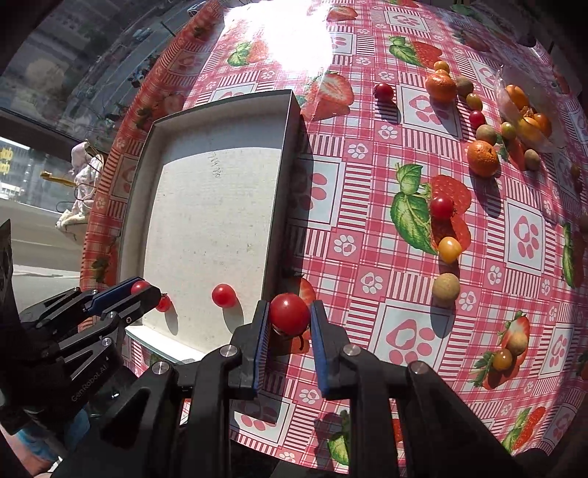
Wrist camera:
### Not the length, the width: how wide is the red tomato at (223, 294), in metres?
about 0.023 m

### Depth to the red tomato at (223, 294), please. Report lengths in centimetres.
about 19.9 cm

